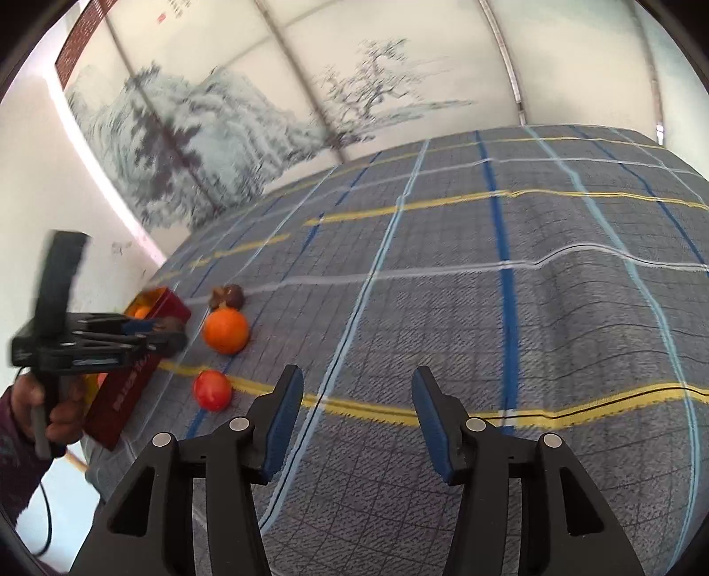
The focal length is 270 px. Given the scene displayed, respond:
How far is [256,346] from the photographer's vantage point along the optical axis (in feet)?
0.711

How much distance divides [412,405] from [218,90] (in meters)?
0.888

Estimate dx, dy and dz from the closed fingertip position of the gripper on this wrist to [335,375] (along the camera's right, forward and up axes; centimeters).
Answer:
(-1.4, 3.6, -1.0)

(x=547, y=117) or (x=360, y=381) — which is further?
(x=547, y=117)

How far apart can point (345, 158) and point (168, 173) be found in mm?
671

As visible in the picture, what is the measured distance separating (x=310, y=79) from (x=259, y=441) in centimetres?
76.4

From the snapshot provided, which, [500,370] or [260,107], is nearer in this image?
[500,370]

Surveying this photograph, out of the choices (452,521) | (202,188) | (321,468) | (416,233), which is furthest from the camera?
(202,188)

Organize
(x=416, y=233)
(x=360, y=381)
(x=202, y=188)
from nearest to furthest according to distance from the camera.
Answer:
(x=360, y=381)
(x=416, y=233)
(x=202, y=188)

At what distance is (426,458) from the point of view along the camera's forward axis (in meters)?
0.109

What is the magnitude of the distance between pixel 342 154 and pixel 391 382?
69.3 cm

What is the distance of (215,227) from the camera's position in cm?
66.1

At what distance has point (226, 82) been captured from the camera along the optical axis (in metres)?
0.523

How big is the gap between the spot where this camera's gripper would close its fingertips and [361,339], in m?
0.051

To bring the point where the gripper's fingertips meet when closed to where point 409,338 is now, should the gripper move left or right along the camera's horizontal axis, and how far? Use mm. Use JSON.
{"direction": "right", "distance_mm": 32}

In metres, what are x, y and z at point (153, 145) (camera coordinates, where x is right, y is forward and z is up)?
(-0.724, 0.658, 0.559)

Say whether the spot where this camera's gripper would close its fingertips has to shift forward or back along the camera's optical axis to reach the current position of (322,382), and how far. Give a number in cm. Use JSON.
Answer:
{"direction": "forward", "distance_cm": 3.7}

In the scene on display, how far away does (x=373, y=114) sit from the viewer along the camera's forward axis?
1.858 feet

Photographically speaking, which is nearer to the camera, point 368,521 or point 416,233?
point 368,521

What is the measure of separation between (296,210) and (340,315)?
0.941ft

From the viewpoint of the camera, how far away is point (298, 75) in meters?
0.516

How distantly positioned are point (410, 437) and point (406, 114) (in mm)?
678

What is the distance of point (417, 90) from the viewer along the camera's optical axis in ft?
1.606

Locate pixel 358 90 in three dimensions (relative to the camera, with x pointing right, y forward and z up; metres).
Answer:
(0.008, 0.527, 0.518)

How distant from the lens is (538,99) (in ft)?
1.292

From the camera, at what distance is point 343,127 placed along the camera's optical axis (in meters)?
0.614

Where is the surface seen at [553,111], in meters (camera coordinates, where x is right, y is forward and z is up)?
(0.469, 0.396, 0.448)
